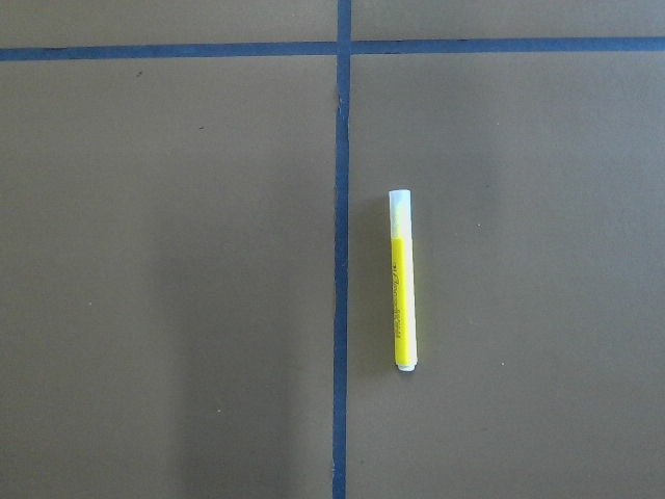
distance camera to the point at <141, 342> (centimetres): 37.5
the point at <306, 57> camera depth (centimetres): 36.8
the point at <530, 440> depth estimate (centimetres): 35.7
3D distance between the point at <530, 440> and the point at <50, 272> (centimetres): 39.1
